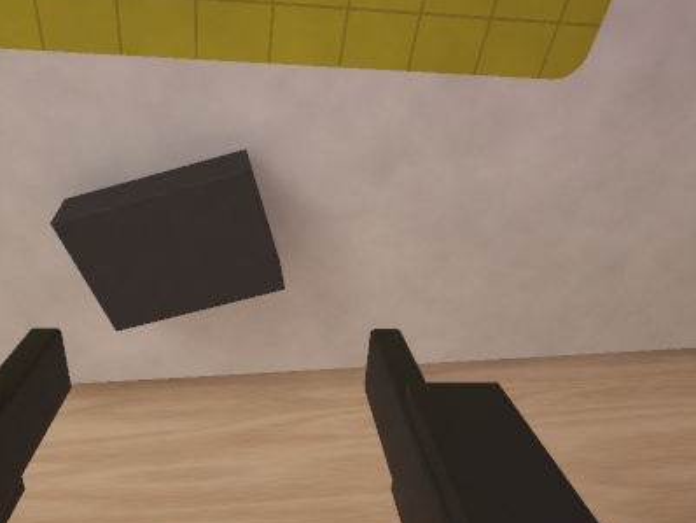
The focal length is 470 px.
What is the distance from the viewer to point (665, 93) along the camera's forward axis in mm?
340

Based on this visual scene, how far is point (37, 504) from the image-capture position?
1.035 ft

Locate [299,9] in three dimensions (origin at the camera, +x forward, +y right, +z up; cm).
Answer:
(25.1, -2.8, 14.0)

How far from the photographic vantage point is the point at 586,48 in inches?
12.09

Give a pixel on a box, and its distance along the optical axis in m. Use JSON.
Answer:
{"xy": [172, 242], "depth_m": 0.280}

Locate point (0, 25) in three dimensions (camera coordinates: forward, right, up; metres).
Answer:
(0.215, -0.186, 0.127)

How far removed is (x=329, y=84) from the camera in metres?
0.280

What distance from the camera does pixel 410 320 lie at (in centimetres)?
41.6

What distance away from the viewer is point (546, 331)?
1.510 ft

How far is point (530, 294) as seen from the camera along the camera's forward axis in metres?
0.427

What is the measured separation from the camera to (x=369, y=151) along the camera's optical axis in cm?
31.3
